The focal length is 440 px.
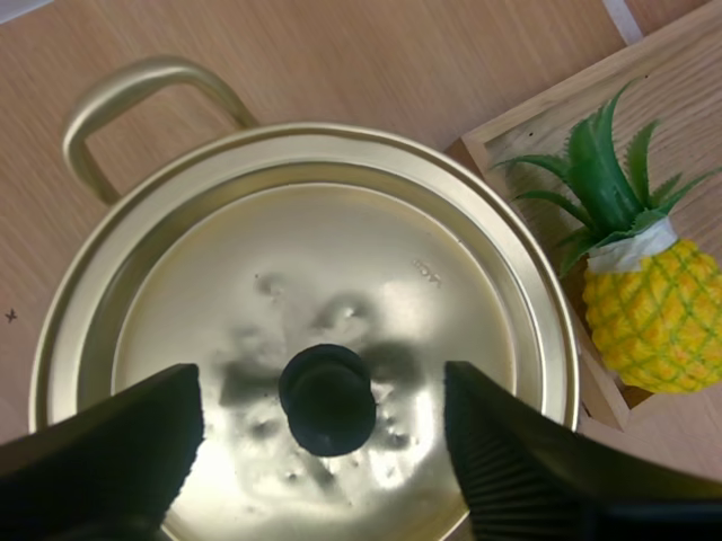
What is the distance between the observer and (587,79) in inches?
8.33

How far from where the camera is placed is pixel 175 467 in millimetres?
101

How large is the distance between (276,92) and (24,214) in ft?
0.421

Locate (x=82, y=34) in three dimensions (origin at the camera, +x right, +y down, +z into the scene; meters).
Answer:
(-0.133, -0.110, 0.203)

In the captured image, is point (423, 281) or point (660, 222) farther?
point (660, 222)

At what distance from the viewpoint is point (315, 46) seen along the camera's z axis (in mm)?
218

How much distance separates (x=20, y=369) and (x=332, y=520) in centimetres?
15.8

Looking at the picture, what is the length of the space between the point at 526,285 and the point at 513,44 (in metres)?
0.151

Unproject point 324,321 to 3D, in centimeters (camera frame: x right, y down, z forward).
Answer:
(-1.4, 1.7, 14.1)

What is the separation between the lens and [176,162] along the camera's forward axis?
0.441 ft

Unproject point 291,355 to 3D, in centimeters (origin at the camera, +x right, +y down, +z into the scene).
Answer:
(-2.4, 2.7, 13.9)

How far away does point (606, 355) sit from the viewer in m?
0.196

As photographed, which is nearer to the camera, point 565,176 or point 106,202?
point 106,202

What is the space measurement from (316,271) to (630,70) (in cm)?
20.6

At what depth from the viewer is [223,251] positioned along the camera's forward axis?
143mm

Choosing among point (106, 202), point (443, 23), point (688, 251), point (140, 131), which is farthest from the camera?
point (443, 23)

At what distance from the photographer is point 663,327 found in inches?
6.70

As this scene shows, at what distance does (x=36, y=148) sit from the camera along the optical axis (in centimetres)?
19.8

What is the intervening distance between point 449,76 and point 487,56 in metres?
0.024

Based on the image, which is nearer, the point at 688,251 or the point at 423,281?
the point at 423,281

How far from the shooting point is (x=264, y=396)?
137mm

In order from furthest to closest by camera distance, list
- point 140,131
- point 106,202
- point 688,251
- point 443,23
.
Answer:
point 443,23 → point 140,131 → point 688,251 → point 106,202

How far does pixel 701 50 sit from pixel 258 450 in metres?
0.297
